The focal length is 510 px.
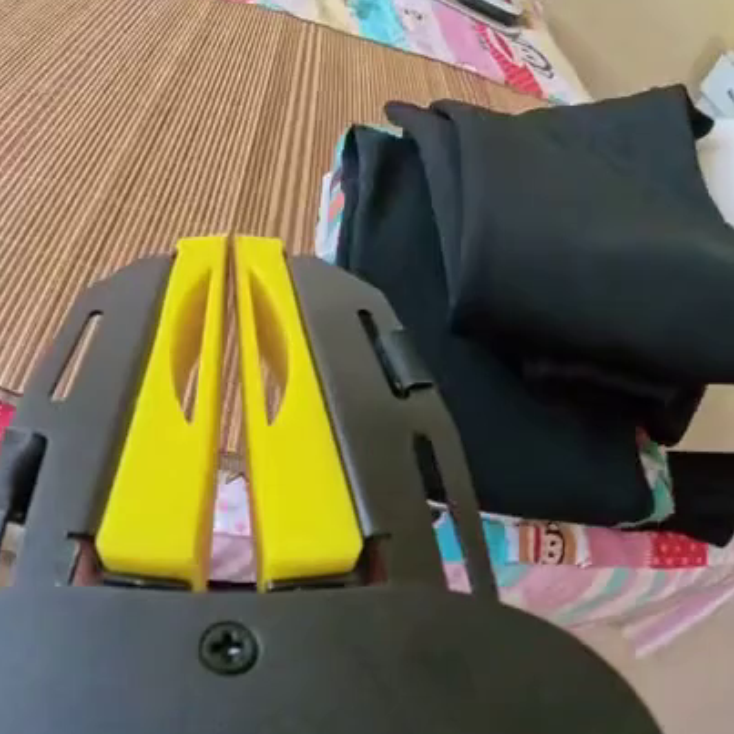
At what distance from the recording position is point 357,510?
73 mm

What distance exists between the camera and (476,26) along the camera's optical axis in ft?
3.426

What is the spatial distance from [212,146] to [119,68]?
0.641 feet

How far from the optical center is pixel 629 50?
1481 mm

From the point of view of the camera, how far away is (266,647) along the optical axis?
0.170ft

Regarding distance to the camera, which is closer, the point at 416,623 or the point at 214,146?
the point at 416,623

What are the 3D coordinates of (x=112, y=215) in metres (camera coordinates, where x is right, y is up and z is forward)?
(-0.239, 0.139, 0.425)

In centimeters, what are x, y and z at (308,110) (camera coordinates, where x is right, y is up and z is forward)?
(-6.8, 34.2, 62.8)

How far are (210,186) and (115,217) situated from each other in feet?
0.367

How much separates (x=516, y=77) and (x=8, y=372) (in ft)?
3.436

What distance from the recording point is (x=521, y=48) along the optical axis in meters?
1.056

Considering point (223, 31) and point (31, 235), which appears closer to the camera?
point (31, 235)

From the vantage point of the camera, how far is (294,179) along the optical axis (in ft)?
1.804

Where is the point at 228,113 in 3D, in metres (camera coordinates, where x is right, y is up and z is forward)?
(-0.163, 0.312, 0.563)

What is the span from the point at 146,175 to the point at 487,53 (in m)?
0.843

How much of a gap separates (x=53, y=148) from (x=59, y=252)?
14.8cm

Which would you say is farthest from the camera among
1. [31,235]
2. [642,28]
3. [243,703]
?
[642,28]

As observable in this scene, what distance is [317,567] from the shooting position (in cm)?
6.8

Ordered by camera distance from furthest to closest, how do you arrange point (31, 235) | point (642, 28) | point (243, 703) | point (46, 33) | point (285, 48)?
point (642, 28) → point (285, 48) → point (46, 33) → point (31, 235) → point (243, 703)

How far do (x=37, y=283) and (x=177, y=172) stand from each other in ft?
0.665

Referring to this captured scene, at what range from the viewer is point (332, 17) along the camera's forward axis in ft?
2.663

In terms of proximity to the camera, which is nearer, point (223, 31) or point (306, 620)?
point (306, 620)

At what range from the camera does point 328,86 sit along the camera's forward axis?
677 mm
